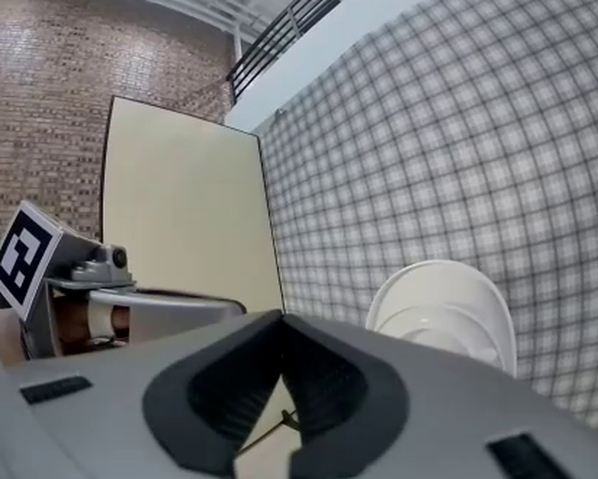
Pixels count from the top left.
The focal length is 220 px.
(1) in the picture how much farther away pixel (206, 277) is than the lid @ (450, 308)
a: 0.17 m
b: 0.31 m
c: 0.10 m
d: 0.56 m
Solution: d
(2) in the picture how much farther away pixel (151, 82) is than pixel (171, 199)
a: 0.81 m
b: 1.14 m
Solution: b
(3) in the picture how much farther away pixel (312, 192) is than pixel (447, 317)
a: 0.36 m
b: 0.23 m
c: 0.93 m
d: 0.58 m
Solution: d
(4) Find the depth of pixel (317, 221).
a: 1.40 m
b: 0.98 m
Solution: b
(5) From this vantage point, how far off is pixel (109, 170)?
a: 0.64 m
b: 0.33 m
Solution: a
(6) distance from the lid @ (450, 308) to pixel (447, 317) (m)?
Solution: 0.02 m
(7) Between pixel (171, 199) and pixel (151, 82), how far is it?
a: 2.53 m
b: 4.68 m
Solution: a
